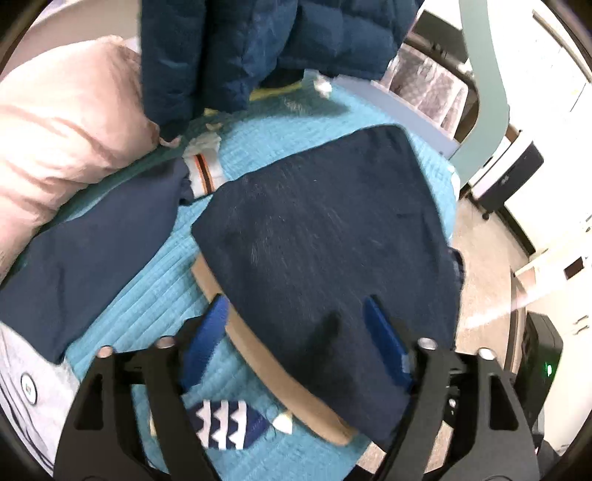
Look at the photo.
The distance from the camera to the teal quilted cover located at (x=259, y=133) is 40.2 centimetres.
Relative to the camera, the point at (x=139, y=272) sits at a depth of 23.1 centimetres.
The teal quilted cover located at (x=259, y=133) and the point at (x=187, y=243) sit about 25.7 centimetres from each other.
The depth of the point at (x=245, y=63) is 17.2 centimetres.
